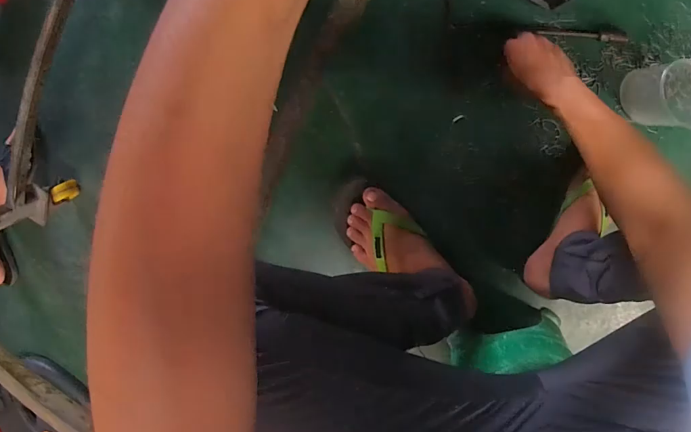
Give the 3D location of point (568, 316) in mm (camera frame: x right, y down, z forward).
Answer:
(387, 174, 640)

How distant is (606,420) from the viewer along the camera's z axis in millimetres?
330

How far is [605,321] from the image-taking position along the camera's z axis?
64.2 centimetres

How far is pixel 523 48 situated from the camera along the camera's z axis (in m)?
0.465

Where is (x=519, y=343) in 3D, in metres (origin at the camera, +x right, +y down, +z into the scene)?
(0.248, 0.185, 0.545)

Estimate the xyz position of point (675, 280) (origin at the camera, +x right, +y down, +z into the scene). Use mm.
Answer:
(224, 40, 218)

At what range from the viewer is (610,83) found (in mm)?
540

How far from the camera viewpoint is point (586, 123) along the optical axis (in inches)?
14.77

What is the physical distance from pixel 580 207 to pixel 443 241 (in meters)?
0.216

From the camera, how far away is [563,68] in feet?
1.444

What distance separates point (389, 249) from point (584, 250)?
10.90 inches

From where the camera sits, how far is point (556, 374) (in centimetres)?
39.0

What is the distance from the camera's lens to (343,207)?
623 millimetres

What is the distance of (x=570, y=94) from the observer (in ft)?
1.362
